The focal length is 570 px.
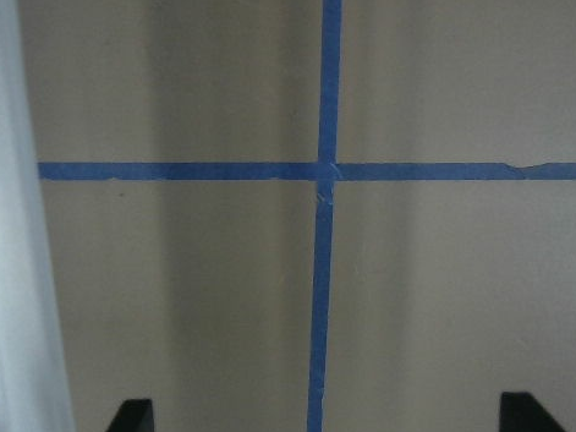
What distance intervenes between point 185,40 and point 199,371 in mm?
191

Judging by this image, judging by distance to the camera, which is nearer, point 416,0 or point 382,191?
point 416,0

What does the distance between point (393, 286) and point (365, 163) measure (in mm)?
78

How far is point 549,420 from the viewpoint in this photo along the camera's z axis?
12.9cm

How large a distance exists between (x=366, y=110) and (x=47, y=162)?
0.558 feet

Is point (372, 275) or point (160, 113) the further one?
point (372, 275)

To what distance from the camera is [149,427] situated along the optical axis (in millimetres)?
141

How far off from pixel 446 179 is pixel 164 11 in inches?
6.87

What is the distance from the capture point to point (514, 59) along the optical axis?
11.80 inches

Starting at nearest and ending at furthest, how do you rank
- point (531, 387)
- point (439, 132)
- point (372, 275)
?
point (439, 132) → point (372, 275) → point (531, 387)

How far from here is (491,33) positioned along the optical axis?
294 millimetres

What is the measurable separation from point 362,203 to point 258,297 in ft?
0.267

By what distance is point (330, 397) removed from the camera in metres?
0.358

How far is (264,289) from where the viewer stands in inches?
13.01

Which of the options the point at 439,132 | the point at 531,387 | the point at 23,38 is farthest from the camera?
the point at 531,387

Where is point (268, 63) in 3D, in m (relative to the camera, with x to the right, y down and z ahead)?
(-0.010, -0.078, 0.290)

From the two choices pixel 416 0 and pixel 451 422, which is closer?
pixel 416 0

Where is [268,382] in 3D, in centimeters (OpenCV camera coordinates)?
(-1.2, 10.2, 35.1)

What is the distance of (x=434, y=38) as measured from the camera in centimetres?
29.3

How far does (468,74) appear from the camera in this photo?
0.300 metres

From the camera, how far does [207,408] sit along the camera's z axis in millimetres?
353

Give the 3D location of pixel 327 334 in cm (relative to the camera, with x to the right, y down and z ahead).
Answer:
(2.3, 7.1, 34.3)

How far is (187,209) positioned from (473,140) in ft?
0.529
